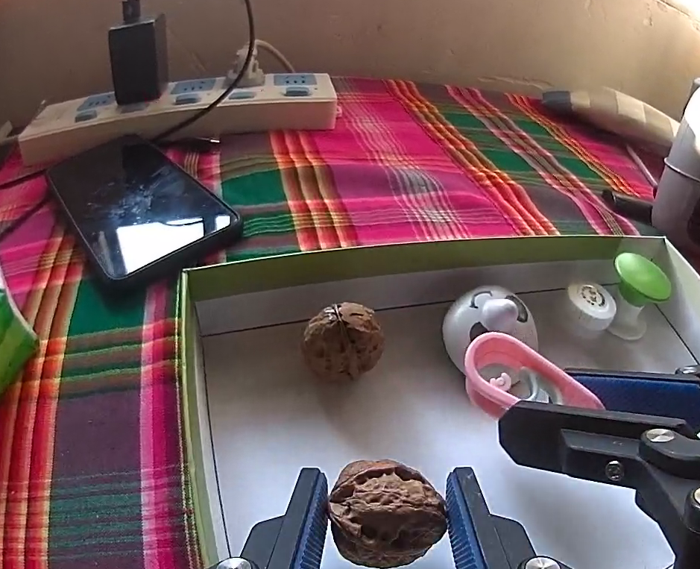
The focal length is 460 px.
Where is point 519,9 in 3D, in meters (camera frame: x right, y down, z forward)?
(0.184, -0.332, 0.443)

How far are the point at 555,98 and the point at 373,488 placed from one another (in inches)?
18.79

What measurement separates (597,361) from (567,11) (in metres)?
0.480

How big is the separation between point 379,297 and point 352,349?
0.042 metres

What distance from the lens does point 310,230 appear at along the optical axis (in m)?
0.233

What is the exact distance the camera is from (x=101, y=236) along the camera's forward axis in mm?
208

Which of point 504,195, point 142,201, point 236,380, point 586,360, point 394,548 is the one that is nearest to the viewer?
point 394,548

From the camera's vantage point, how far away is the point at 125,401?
0.498 feet

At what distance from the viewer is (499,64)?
48.9 cm

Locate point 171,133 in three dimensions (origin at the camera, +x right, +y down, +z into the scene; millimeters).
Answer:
(-129, -114, 306)

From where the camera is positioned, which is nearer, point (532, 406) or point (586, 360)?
point (532, 406)

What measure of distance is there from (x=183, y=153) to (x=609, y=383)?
28.8cm

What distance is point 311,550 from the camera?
3.31 inches

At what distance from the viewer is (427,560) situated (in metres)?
0.117

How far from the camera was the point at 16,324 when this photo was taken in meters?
0.148

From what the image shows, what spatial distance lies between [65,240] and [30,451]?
0.128 meters

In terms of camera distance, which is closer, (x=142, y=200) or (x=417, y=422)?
(x=417, y=422)

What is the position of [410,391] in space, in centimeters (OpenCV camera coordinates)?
(2.2, 3.9, 16.4)

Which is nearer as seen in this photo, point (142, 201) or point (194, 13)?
point (142, 201)

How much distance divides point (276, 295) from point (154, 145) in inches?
7.15

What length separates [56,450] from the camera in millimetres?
134

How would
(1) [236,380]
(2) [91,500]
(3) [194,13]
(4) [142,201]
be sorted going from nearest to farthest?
(2) [91,500]
(1) [236,380]
(4) [142,201]
(3) [194,13]

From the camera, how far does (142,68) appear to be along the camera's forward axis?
29.1 cm
